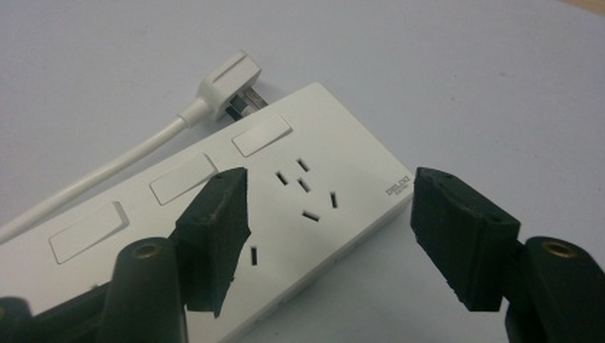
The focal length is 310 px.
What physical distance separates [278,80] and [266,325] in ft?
0.497

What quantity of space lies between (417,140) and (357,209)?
78 millimetres

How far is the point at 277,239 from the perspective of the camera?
0.443 ft

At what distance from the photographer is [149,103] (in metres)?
0.199

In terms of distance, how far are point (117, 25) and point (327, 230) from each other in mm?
226

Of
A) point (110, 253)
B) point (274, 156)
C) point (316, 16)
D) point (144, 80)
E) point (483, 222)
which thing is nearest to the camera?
point (483, 222)

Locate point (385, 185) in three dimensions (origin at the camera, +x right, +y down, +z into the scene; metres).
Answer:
(0.041, 0.007, 0.151)

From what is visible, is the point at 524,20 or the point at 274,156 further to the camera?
the point at 524,20

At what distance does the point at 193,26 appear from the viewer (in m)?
0.238

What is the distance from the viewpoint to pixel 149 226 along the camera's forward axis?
5.29 inches

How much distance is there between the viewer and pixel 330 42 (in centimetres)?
23.6

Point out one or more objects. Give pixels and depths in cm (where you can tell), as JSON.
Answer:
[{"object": "plug", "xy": [230, 80], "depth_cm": 16.8}, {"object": "power strip", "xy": [314, 143], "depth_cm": 16.0}, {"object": "cable", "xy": [107, 170]}]

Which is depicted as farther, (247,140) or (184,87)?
(184,87)

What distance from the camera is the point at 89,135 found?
185 mm

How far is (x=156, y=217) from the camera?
13.6 centimetres

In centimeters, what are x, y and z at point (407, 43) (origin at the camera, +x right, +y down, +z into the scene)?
(8.2, -9.9, 24.0)

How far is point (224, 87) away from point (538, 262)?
0.493ft

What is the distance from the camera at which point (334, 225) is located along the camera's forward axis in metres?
0.140
